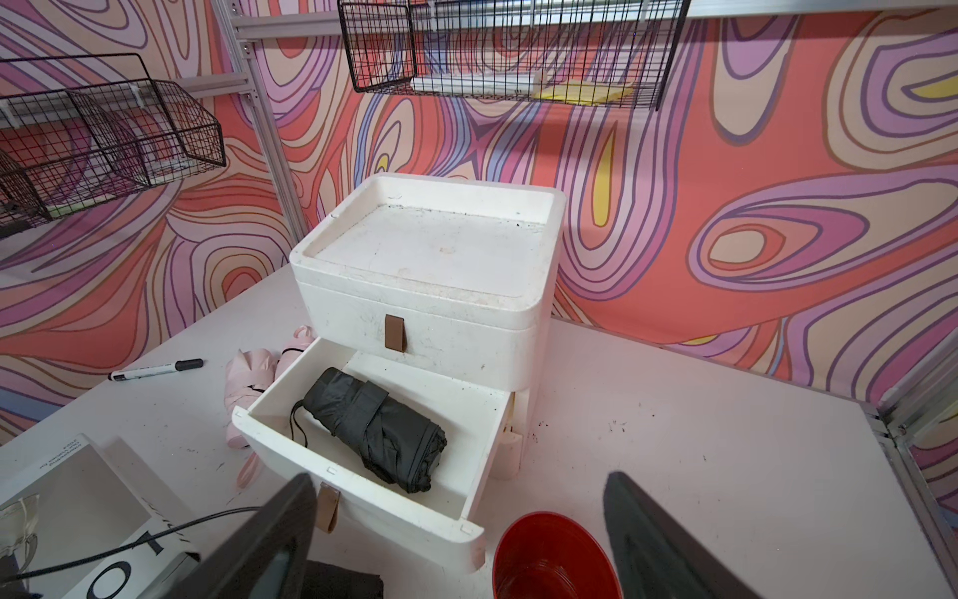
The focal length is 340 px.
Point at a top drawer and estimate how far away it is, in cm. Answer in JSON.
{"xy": [434, 252], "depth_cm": 38.8}
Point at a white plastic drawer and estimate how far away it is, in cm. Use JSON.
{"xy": [424, 520], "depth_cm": 25.4}
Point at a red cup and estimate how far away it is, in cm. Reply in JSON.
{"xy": [550, 562], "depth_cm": 33.6}
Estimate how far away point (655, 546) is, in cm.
7.1
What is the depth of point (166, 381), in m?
0.57
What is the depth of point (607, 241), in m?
0.58
